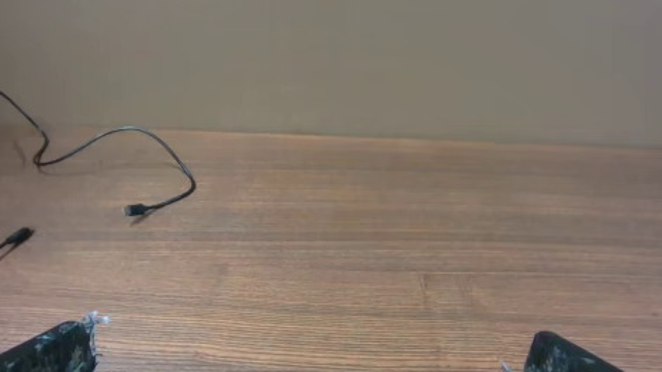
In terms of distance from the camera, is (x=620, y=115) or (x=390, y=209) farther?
(x=620, y=115)

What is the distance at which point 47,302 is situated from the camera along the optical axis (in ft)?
1.097

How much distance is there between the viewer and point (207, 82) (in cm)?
60.0

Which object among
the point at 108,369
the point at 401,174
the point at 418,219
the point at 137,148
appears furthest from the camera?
the point at 137,148

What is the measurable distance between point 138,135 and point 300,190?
262 millimetres

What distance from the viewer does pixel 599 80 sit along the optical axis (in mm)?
589

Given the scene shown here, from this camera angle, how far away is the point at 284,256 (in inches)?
15.58

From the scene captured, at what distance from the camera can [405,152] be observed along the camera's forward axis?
1.932 feet

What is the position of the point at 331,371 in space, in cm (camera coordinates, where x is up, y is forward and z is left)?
(-12.1, 29.5, 0.0)

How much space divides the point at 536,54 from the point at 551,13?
0.049 m

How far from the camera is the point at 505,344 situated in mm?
321

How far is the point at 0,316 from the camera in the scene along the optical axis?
1.050 feet

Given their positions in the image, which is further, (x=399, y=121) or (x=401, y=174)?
(x=399, y=121)

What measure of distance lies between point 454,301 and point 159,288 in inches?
9.13

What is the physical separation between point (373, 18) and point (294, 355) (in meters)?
0.413

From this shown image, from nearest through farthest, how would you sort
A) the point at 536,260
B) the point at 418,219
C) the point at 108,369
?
1. the point at 108,369
2. the point at 536,260
3. the point at 418,219

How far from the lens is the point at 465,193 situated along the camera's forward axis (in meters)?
0.505

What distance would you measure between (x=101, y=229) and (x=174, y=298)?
0.128m

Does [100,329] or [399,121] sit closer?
[100,329]

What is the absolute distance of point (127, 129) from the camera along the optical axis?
0.619 meters

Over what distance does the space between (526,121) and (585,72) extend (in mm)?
90

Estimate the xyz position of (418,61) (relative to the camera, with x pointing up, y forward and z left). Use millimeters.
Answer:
(158, 582, -110)

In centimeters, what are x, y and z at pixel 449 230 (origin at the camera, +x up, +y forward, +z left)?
(-4.3, 44.1, -11.3)
